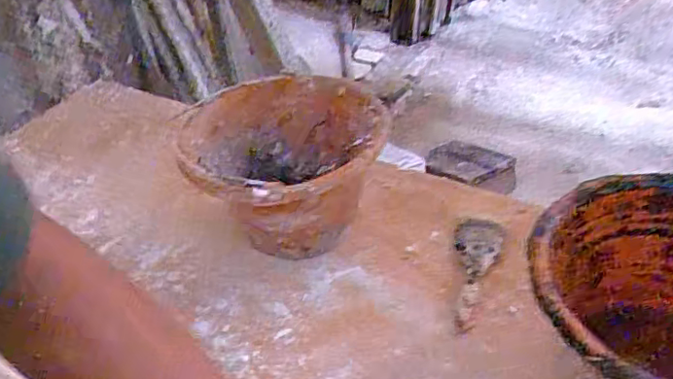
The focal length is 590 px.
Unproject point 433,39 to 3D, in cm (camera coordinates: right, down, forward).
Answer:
(41.4, -64.3, 253.6)

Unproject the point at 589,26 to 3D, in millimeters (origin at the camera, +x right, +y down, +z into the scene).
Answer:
(1033, -664, 2415)

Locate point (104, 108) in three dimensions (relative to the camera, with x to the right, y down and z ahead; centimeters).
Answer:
(-41.7, -14.6, 106.4)

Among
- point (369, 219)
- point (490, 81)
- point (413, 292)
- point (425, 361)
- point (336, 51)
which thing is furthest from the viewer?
point (336, 51)

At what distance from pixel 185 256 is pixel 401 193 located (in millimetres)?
310

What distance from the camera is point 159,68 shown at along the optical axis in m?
1.33

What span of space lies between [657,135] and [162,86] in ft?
5.41

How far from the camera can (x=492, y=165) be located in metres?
1.76

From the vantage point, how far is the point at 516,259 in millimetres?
699

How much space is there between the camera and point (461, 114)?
225.2 cm

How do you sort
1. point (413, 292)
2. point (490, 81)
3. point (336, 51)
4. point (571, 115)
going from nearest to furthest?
1. point (413, 292)
2. point (571, 115)
3. point (490, 81)
4. point (336, 51)

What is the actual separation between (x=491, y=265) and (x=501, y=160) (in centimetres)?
109.7

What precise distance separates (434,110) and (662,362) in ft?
5.79

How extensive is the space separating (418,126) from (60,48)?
140.1cm

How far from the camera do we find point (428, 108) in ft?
7.61

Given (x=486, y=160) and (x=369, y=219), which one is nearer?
(x=369, y=219)

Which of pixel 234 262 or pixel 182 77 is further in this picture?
pixel 182 77

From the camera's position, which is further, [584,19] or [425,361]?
[584,19]

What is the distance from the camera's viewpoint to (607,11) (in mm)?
2441

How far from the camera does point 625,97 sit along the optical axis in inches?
82.48

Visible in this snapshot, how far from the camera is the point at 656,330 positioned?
61.7 centimetres

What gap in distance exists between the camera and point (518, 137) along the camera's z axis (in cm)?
207.1

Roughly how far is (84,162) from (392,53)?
184.3 centimetres
